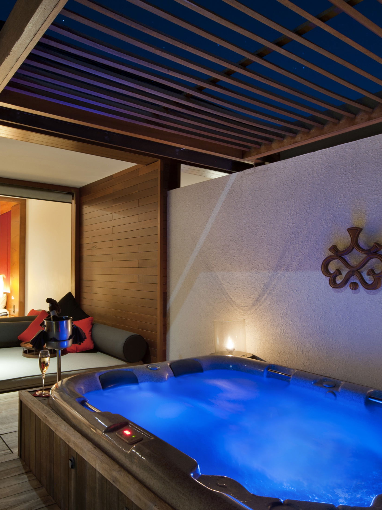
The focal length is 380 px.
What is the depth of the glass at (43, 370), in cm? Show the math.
Edges: (42, 349), (41, 397)
True span ≈ 27.6 cm
Span in the image = √((42 − 41)² + (397 − 349)²) = 48 px
Depth = focal length × true span ÷ span in the image = 380 × 27.6 ÷ 48 = 218.5 cm
